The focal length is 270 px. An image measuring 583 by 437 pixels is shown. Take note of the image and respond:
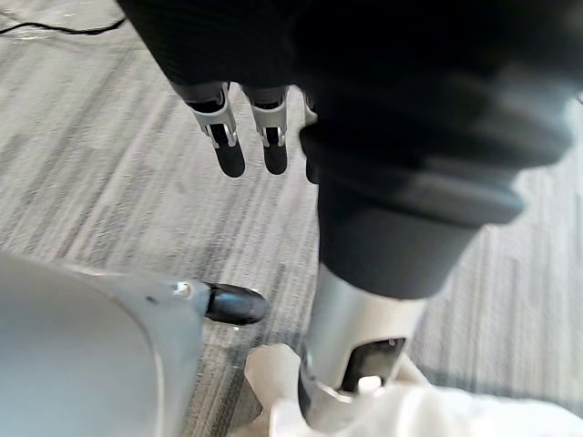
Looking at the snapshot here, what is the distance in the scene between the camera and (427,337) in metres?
0.560

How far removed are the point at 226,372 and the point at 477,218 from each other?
525mm

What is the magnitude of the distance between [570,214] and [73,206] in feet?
3.867

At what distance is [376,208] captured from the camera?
0.204ft

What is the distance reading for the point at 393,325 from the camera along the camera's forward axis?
0.074m

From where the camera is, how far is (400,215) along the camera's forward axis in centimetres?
6.1

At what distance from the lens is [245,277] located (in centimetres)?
53.4

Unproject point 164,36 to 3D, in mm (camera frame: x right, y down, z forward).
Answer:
(-36, -50, 73)

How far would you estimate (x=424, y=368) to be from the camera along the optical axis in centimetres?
53.9

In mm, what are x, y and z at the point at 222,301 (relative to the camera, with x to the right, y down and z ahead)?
(-135, 132, 484)

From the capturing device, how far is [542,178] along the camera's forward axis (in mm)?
761

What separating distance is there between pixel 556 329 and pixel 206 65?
0.865 metres

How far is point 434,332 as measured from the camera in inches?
22.28

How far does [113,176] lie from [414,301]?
0.614m

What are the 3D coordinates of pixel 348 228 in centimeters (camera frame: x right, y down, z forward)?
(1.2, 0.1, 6.8)

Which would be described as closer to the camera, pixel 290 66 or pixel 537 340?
pixel 290 66

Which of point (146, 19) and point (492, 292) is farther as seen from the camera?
point (492, 292)

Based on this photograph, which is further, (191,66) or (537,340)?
(537,340)

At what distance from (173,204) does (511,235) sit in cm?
78.8

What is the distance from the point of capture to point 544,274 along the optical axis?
26.66 inches

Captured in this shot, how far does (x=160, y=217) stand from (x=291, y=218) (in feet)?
0.837
